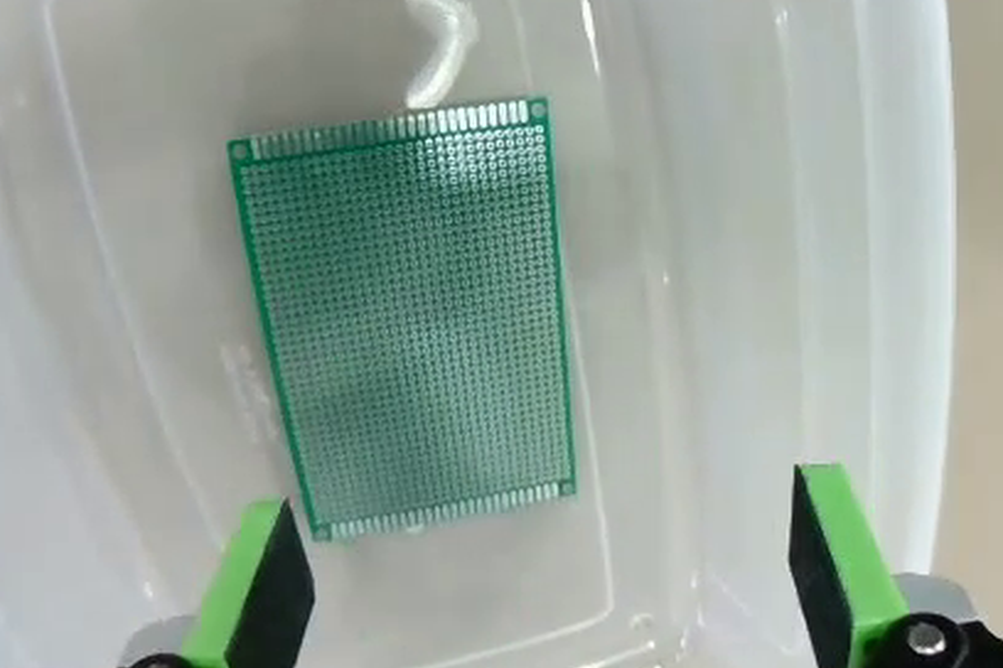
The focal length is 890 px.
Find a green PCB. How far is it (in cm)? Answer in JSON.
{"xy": [406, 320], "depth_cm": 23.4}
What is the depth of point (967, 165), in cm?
26.4
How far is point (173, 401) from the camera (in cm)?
23.0
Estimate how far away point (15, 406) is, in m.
0.221
